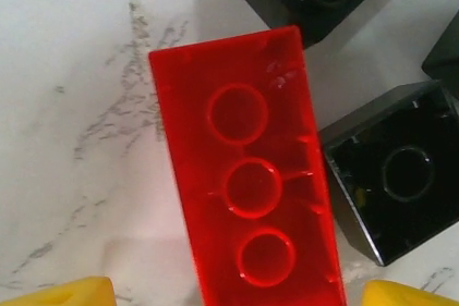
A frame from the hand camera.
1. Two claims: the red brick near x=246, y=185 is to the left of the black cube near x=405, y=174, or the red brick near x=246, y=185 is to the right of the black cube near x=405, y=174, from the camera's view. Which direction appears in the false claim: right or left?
right
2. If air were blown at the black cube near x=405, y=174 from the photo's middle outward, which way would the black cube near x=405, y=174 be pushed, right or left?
right
